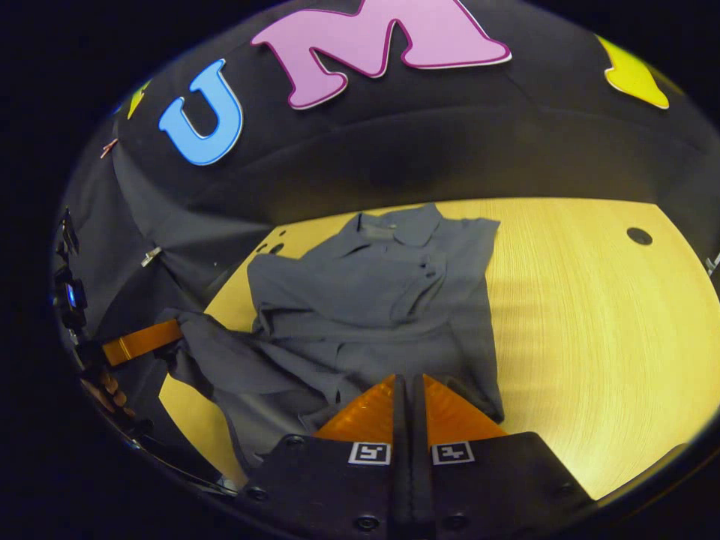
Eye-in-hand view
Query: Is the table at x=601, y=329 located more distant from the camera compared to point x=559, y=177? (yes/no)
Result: no
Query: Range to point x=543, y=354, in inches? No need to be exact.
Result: about 7 inches
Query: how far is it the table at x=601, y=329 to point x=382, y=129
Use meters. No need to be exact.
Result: about 0.45 meters
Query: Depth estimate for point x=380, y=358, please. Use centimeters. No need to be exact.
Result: about 26 centimeters
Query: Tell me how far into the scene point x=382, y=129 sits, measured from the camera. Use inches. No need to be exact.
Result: about 13 inches
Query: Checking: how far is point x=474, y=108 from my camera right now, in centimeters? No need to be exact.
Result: about 25 centimeters
